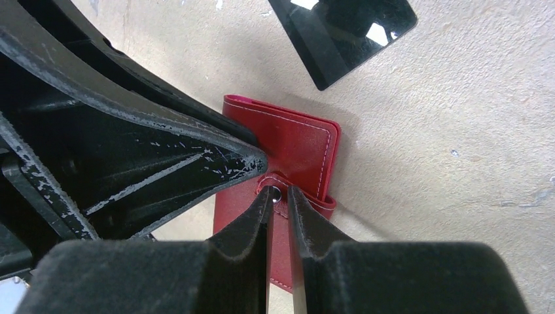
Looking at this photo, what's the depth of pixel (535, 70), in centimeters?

About 9.9 centimeters

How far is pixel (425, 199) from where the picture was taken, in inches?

About 5.2 inches

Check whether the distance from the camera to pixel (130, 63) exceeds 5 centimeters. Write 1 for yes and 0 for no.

1

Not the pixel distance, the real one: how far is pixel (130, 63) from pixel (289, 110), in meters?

About 0.076 meters

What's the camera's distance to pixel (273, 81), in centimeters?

About 16.2 centimeters

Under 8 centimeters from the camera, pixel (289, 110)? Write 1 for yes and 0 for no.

0

